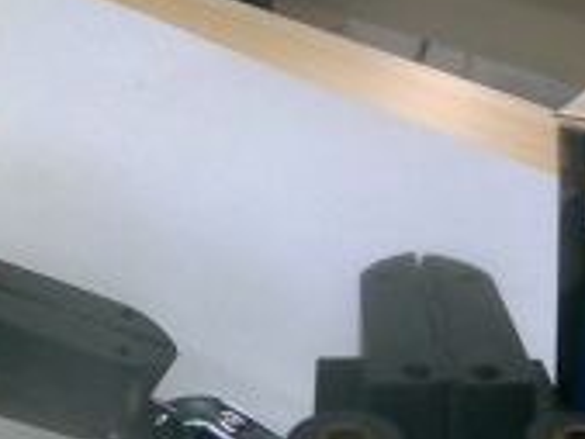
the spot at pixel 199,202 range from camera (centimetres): 27.6
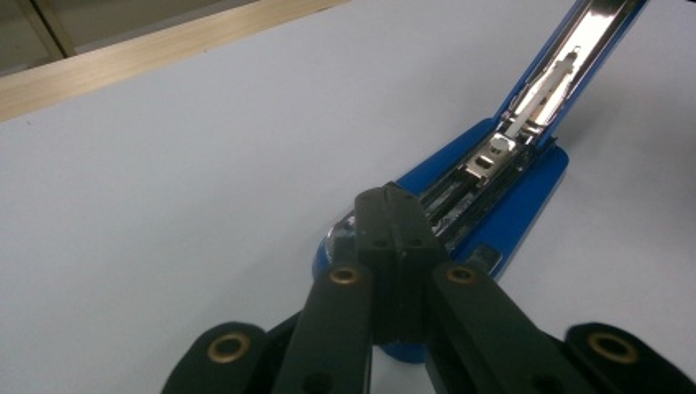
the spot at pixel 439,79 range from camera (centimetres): 23.6
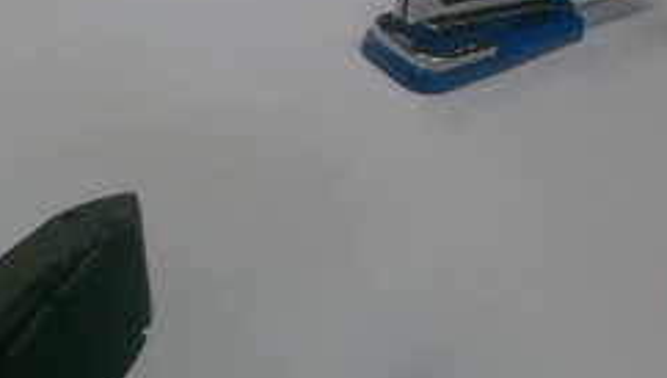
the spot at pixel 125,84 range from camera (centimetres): 27.3
